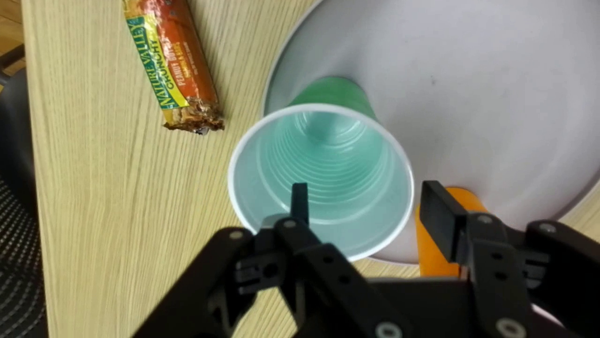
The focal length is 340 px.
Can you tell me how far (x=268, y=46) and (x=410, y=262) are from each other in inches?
9.51

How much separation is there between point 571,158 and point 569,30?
9.9 cm

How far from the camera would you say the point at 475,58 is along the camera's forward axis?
0.241 metres

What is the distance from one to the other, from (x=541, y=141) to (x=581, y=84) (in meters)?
0.047

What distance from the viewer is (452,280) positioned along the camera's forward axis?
100mm

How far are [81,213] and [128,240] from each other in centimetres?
5.6

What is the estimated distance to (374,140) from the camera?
9.80 inches

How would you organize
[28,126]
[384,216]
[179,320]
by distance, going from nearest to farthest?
[179,320], [384,216], [28,126]

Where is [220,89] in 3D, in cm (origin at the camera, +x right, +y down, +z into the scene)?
(-6.7, -6.5, 27.9)

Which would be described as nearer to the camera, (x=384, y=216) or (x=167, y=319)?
(x=167, y=319)

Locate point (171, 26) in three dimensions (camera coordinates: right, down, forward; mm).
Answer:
(-88, -96, 232)

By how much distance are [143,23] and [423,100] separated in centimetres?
20.5

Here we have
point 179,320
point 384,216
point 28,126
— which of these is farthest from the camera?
point 28,126

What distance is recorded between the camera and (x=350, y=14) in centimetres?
23.6

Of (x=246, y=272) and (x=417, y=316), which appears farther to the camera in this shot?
(x=246, y=272)

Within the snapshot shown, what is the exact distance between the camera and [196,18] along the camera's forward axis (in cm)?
25.3

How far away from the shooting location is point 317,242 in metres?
0.115

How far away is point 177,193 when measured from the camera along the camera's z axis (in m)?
0.340

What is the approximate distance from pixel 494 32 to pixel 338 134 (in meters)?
0.125

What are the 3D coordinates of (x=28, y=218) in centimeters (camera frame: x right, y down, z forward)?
(-55.8, 9.9, 70.2)

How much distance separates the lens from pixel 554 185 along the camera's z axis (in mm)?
280

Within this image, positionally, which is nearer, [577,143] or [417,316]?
[417,316]

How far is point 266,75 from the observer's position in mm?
269
